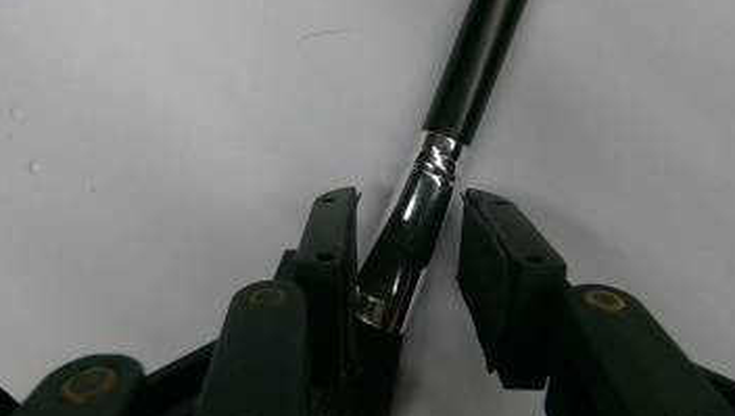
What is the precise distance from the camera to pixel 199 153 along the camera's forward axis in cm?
11.7

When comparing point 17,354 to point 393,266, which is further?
point 17,354

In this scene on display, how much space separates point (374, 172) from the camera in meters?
0.114

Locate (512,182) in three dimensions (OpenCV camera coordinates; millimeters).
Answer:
(35, -6, 110)

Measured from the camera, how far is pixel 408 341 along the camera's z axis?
0.117 metres

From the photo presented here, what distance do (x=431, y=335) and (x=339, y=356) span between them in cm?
4.7

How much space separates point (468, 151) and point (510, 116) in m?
0.016

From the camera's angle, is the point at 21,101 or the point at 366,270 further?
the point at 21,101

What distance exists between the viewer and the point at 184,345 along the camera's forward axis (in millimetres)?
123

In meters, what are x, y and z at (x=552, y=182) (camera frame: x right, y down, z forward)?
(0.045, -0.006, 0.110)

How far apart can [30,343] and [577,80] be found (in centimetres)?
16.1

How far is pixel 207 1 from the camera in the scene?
4.44 inches

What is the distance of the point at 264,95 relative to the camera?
4.49 inches

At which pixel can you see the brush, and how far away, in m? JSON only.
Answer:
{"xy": [472, 70], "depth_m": 0.100}

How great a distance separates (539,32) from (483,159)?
33mm

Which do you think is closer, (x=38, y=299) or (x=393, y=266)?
(x=393, y=266)

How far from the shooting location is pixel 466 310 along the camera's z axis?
115 millimetres

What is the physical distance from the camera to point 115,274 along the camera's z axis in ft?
0.401
